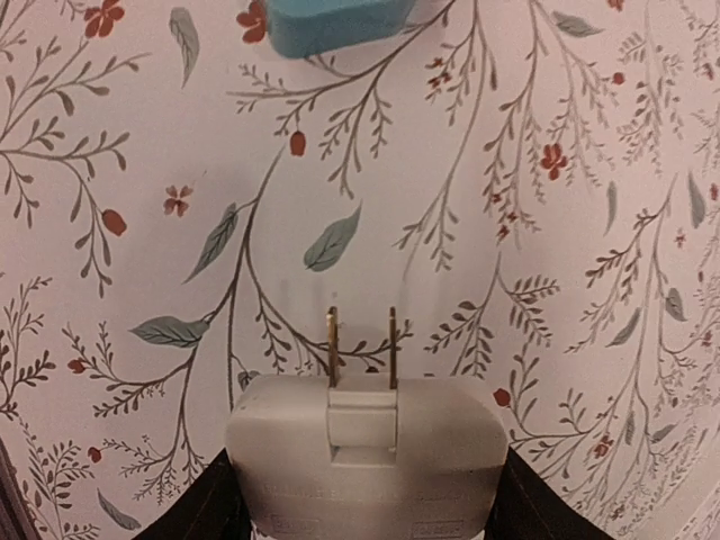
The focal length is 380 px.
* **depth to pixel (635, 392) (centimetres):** 17
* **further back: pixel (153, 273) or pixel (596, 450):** pixel (596, 450)
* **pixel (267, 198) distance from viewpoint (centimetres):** 12
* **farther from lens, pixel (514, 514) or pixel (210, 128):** pixel (210, 128)
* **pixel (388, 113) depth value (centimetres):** 12
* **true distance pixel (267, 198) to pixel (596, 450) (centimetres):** 22
